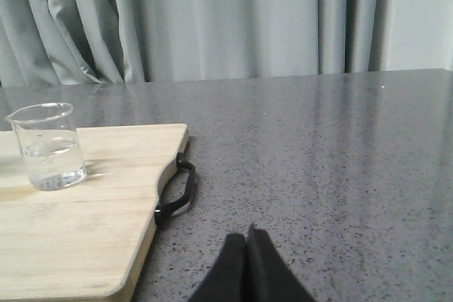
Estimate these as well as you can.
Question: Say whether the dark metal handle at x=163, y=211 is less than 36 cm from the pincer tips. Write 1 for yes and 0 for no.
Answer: 1

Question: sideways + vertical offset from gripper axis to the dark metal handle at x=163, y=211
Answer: 6.3 cm left, then 6.8 cm down

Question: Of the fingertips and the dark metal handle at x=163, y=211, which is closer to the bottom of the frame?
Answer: the fingertips

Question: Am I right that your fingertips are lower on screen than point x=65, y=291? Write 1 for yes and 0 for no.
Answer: 0

